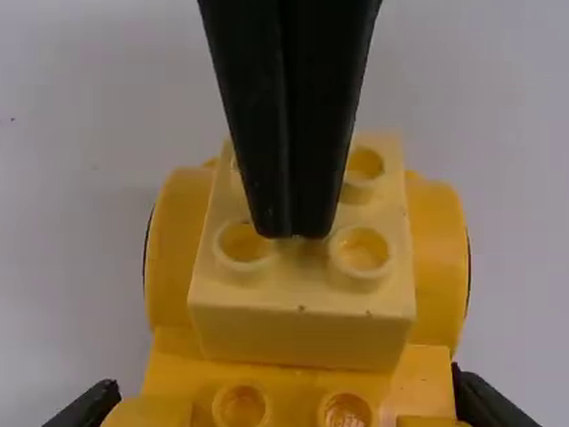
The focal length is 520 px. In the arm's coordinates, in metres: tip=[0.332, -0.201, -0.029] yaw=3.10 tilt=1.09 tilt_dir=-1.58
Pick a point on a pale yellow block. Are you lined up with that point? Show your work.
Pale yellow block: pixel (301, 333)
Going straight down, the gripper lands at: (285, 405)
Error right in the image ≈ 0.004 m
Error up in the image ≈ 0.002 m
Image right, in the arm's axes = (cos(yaw), sin(yaw)) = (cos(3.10), sin(3.10)) = (-0.999, 0.042)
Image up, in the arm's axes = (-sin(yaw), cos(yaw)) = (-0.042, -0.999)
Move = error right · image right + error up · image up = 0.004 · (-0.999, 0.042) + 0.002 · (-0.042, -0.999) = (-0.004, -0.002) m
New position = tip + move = (0.332, -0.201) + (-0.004, -0.002) = (0.328, -0.203) m
Length of the move = √((-0.004)² + (-0.002)²) = 0.004 m
Lined up (within 0.02 m)? 0.004 < 0.02, so yes
